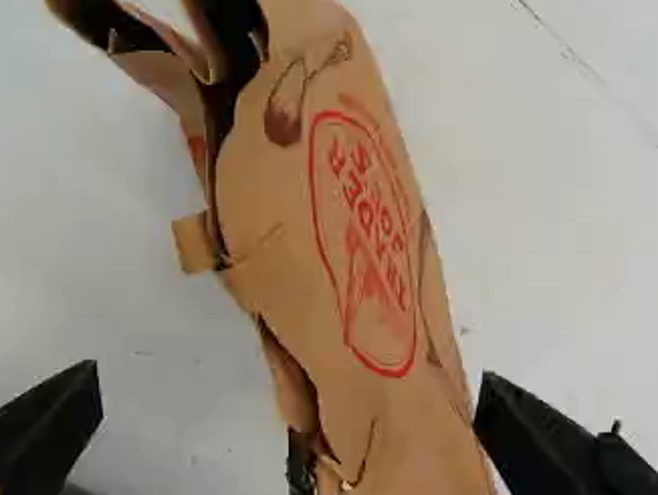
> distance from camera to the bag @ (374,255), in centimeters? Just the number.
31.2
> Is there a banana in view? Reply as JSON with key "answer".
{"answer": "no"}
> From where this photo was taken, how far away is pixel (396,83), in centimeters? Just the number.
47.1
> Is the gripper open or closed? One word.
Open
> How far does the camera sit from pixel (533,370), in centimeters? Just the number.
57.6
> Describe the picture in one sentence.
A crumpled, torn piece of brown paper or card packaging with red markings lies on a pale surface, with dark gripper fingers at the lower edges.
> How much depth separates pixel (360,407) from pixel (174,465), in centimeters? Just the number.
33.8
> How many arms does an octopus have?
Eight arms
